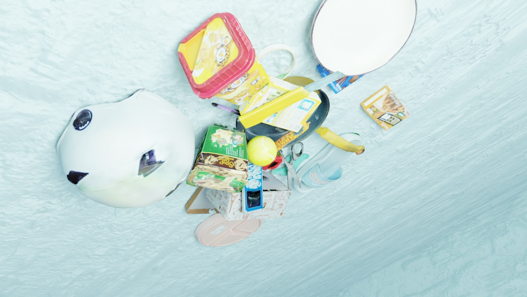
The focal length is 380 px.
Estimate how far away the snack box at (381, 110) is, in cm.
95.2
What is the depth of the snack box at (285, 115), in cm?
72.8
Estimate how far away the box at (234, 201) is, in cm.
98.1
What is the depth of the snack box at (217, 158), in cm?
79.1
